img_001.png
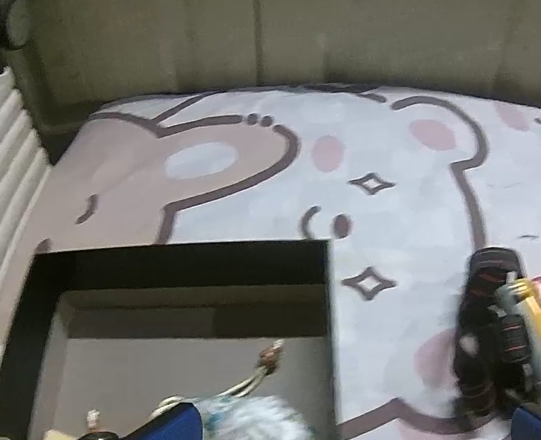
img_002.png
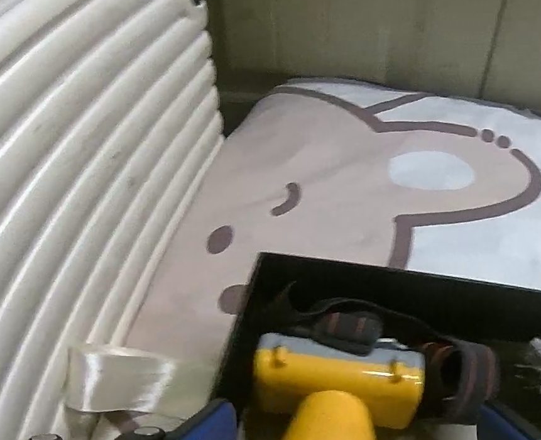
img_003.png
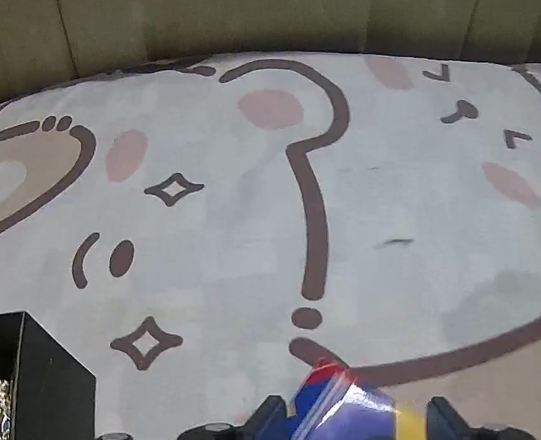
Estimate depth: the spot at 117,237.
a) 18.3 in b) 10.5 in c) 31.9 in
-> b
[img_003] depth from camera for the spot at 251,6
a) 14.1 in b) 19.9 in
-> a
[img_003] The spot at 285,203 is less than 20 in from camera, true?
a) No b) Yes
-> b
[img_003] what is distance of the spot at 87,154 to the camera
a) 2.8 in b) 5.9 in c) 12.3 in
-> c
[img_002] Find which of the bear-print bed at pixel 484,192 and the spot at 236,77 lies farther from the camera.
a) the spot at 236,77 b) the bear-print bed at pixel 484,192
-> a
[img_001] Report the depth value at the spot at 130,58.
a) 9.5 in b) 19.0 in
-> b
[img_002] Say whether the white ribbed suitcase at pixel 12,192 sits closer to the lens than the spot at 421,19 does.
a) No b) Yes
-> b
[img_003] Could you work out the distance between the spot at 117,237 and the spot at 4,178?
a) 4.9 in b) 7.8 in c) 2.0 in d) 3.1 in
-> a
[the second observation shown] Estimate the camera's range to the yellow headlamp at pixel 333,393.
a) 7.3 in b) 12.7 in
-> a
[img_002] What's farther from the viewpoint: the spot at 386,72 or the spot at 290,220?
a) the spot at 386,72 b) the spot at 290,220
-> a
